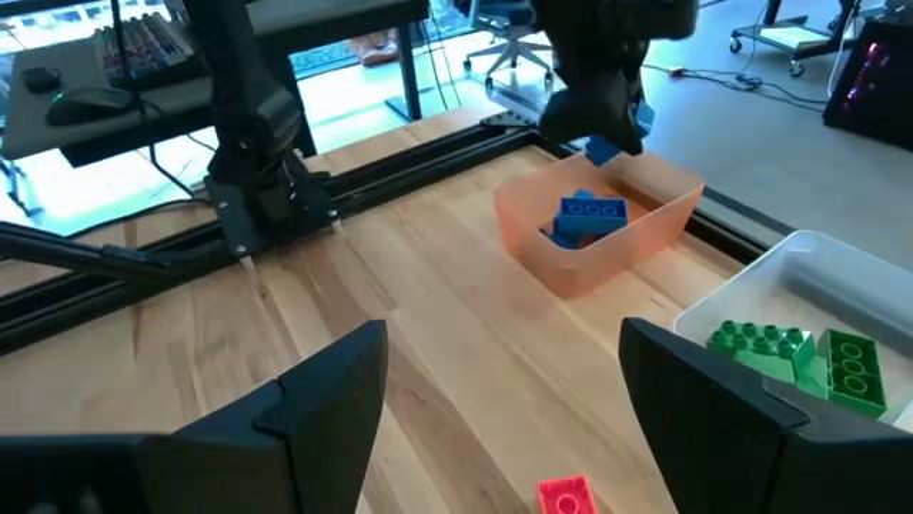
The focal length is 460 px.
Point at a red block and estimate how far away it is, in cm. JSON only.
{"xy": [568, 487], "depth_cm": 29.2}
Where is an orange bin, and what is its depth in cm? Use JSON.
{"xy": [661, 187], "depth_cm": 50.1}
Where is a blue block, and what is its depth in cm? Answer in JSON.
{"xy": [591, 216], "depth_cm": 45.2}
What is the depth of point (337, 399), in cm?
7.6
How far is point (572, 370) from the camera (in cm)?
38.1
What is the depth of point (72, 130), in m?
0.701
